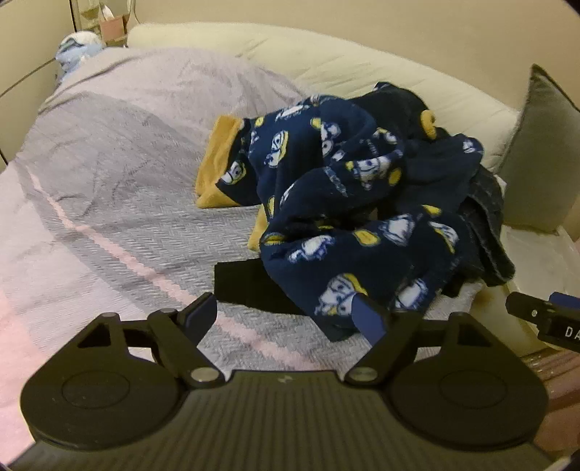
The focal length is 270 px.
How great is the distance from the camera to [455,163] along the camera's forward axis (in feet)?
1.30

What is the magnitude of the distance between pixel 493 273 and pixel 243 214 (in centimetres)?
50.6

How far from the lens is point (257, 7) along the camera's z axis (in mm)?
674

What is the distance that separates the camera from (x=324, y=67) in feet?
1.95

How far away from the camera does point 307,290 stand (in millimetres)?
298

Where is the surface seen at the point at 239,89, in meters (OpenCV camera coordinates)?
(-0.113, -0.348, 0.581)

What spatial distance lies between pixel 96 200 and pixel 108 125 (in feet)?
0.60

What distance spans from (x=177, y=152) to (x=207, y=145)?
0.07 metres

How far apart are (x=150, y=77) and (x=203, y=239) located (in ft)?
1.55

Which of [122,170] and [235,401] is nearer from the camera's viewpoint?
[235,401]

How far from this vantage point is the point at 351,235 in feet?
0.95

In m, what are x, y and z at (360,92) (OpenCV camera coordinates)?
(0.180, -0.341, 0.572)

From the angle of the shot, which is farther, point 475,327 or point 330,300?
point 330,300

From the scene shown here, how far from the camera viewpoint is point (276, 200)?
1.222ft

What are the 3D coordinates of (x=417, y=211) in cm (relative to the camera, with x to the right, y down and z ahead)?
(17.5, -2.9, 32.9)

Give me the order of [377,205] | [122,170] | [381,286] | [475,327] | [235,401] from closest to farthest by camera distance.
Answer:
[235,401], [475,327], [381,286], [377,205], [122,170]

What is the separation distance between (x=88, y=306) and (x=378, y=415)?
536 mm

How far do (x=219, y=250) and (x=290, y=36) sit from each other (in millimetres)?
639

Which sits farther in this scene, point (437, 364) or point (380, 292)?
point (380, 292)

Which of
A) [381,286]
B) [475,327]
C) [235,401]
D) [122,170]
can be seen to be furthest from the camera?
[122,170]

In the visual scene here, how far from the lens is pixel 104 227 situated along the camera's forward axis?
0.48 meters

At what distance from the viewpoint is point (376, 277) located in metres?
0.29

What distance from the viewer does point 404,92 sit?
45.9cm
